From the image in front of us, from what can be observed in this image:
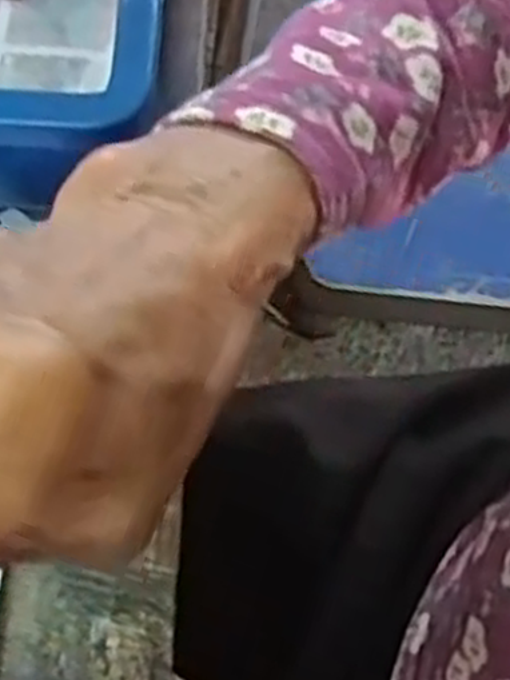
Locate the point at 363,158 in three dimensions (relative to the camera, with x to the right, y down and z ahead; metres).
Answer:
(0.025, -0.042, 0.235)

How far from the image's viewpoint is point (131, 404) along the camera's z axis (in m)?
0.155

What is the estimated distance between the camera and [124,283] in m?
0.171

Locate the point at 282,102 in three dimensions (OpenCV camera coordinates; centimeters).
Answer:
(0.6, -5.4, 22.9)

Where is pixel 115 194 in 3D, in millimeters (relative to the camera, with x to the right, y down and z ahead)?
(-28, -29, 202)

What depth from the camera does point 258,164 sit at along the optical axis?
21.5cm

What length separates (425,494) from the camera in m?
0.428

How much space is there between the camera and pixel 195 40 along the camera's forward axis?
16.53 inches

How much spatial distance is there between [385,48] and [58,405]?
15.1 cm

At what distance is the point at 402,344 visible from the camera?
3.723 ft

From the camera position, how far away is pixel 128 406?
15.5 cm

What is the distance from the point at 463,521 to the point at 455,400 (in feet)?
0.193

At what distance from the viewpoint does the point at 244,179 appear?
0.692 ft

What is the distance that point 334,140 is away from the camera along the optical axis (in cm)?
22.6

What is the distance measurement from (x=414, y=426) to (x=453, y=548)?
0.059 metres
